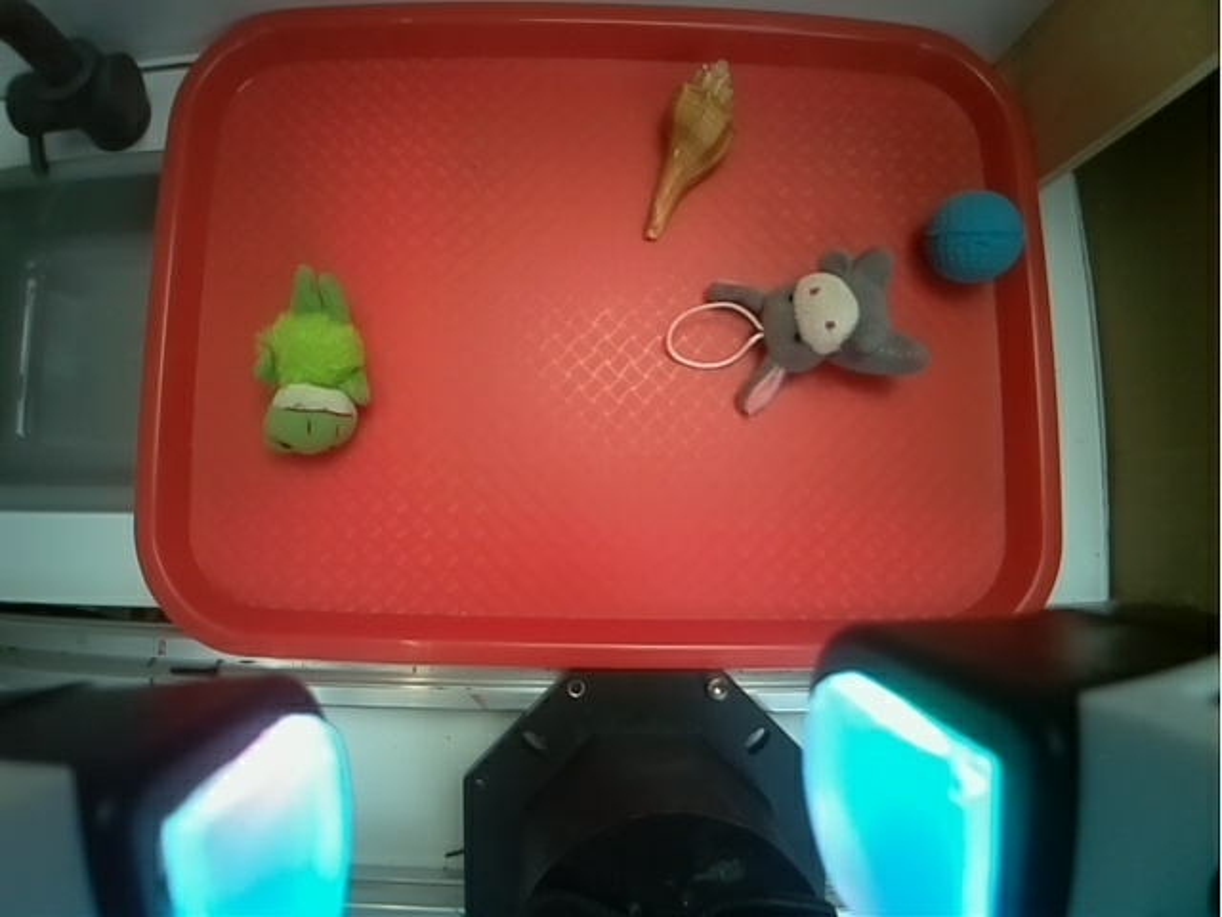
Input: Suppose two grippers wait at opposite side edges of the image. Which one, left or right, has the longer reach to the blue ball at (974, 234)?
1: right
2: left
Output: 2: left
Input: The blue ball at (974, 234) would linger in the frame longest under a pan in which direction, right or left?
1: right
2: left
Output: 1: right
